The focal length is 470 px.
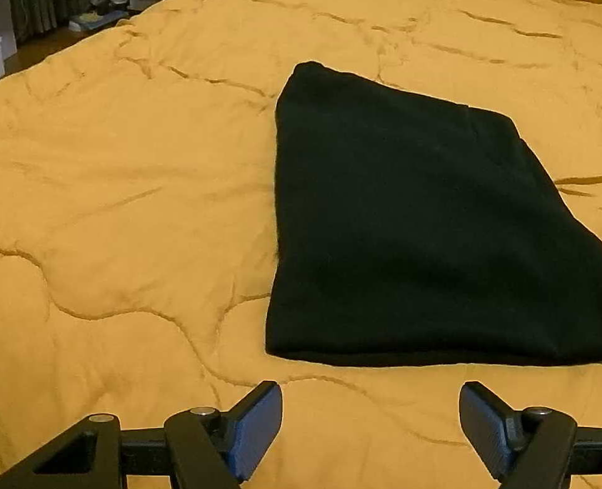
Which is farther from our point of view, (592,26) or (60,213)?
(592,26)

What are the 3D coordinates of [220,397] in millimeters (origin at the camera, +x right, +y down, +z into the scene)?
(-47, 85, 250)

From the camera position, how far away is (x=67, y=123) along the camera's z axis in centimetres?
44.9

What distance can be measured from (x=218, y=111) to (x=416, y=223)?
10.46 inches

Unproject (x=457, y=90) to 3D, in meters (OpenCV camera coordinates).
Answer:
(0.208, -0.216, 0.591)

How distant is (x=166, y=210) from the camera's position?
0.359m

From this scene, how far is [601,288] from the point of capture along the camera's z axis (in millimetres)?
309

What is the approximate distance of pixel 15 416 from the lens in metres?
0.224

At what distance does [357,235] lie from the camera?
0.331m

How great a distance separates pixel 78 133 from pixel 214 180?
6.74 inches

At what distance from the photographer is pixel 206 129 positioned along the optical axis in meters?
0.461

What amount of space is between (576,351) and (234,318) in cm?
24.1

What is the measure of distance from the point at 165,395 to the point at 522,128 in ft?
1.698

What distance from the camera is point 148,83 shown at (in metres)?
0.531

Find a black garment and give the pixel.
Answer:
[430, 231]

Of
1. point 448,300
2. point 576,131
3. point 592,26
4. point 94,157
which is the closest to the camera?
point 448,300

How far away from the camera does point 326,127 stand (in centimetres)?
44.9

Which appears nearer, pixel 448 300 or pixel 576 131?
pixel 448 300
